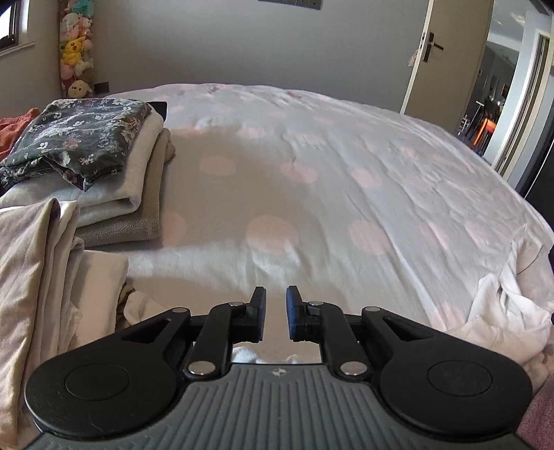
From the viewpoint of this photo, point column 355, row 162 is 22.0 inches away.
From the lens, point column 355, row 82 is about 64.2 inches away.
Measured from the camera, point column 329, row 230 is 14.9 inches away.
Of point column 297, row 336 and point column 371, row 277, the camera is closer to point column 297, row 336.
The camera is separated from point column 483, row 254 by 15.4 inches.
